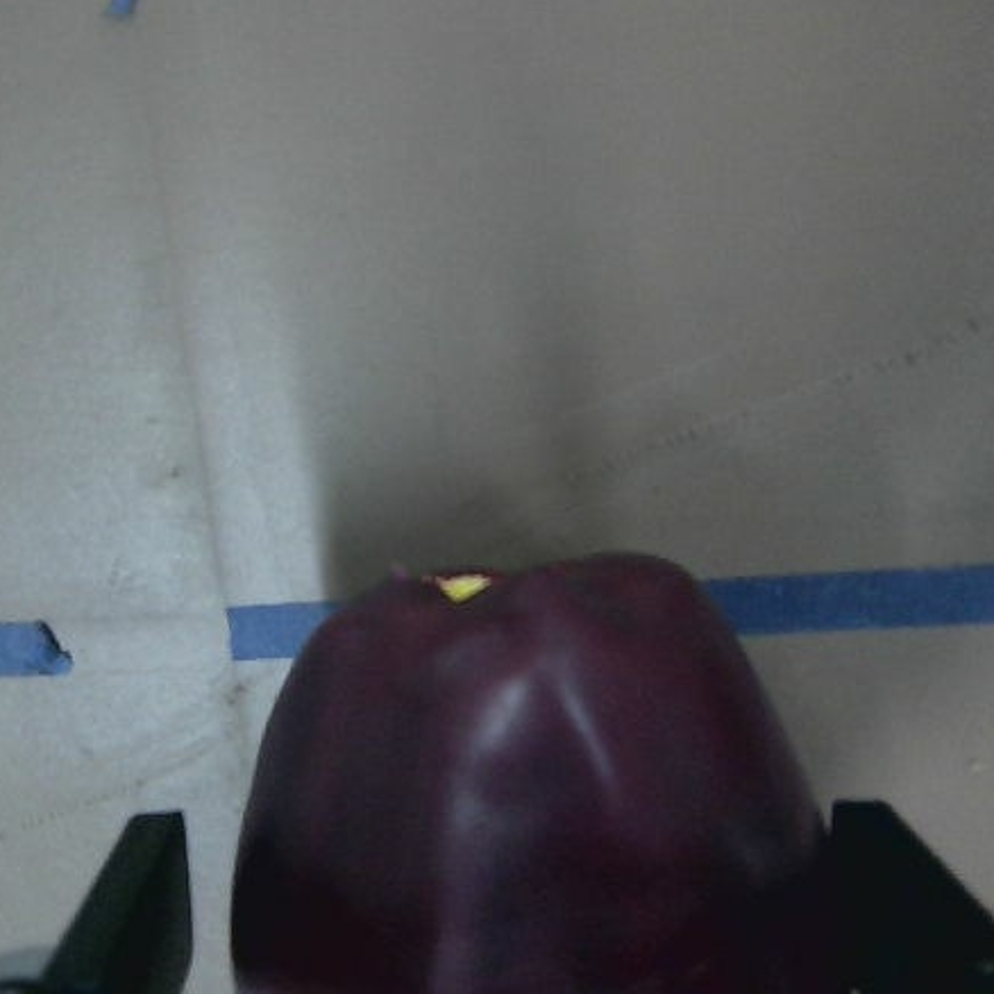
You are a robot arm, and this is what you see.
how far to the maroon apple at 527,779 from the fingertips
3.3 cm

